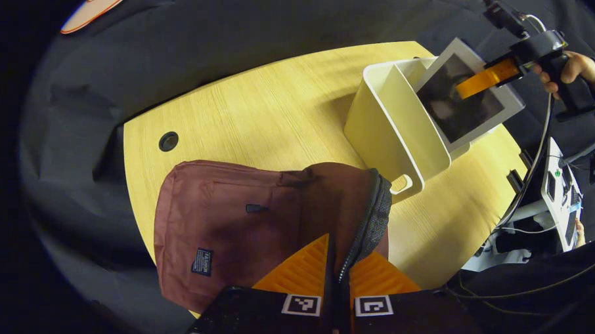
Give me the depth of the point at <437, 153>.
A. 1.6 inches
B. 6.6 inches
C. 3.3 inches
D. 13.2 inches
D. 13.2 inches
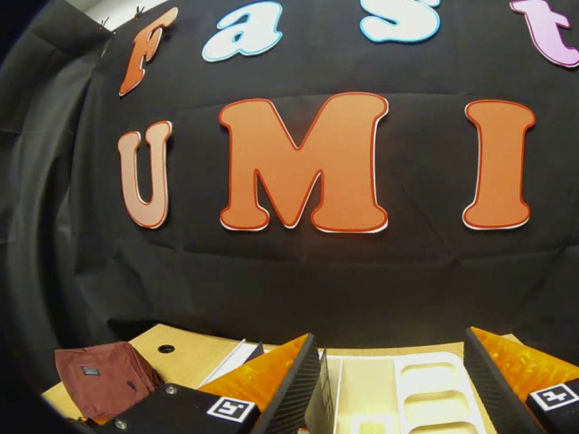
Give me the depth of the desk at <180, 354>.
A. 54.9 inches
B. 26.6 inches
B. 26.6 inches
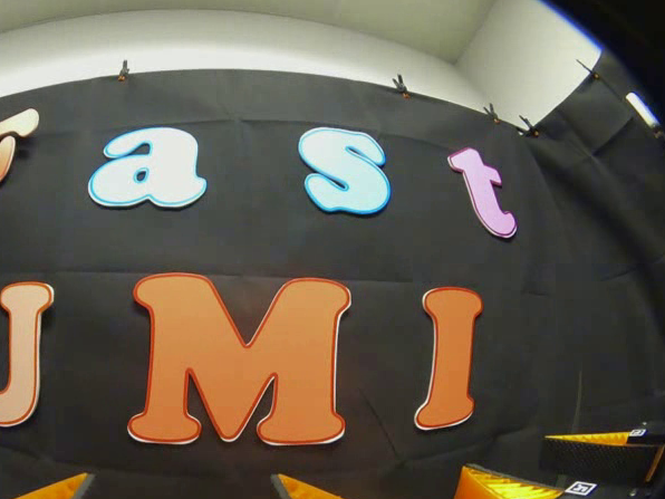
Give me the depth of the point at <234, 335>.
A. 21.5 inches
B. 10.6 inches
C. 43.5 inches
A. 21.5 inches
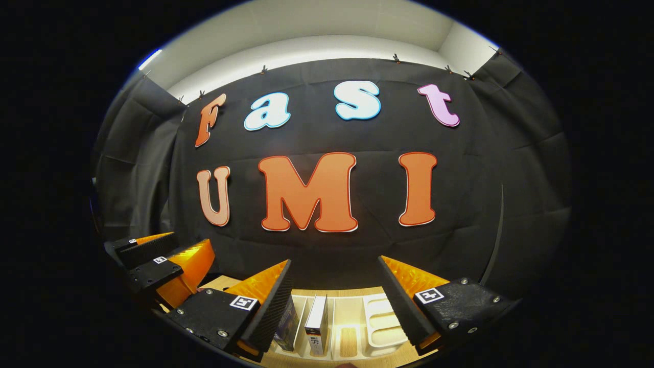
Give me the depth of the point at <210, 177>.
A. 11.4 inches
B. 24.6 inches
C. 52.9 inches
B. 24.6 inches
